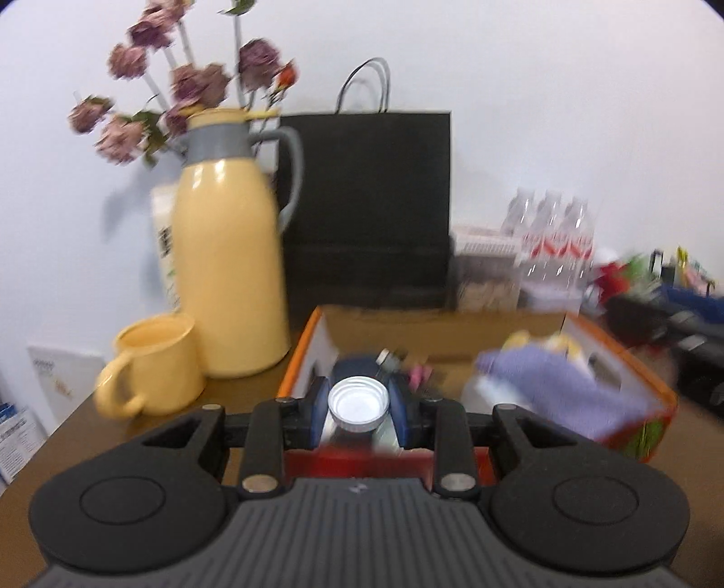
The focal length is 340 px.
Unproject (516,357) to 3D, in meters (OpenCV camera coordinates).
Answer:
(0.138, 0.049, 0.272)

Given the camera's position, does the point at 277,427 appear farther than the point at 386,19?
No

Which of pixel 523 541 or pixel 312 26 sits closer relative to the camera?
pixel 523 541

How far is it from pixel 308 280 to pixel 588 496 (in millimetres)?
475

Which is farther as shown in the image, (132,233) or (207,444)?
(132,233)

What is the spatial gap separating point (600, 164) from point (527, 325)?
441mm

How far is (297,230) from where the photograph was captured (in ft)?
1.579

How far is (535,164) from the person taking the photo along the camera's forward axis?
532 millimetres

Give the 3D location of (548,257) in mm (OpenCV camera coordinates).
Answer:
(340, -80, 539)

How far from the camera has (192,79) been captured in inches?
12.05

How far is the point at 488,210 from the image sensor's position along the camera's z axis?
56.6 centimetres

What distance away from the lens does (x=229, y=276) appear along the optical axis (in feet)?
1.139

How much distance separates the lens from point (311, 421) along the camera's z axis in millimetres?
100

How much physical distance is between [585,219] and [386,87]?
44.1 cm

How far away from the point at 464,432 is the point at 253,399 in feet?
0.994

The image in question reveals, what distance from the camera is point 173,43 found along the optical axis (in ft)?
1.471

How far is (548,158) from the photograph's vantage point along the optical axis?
1.726ft
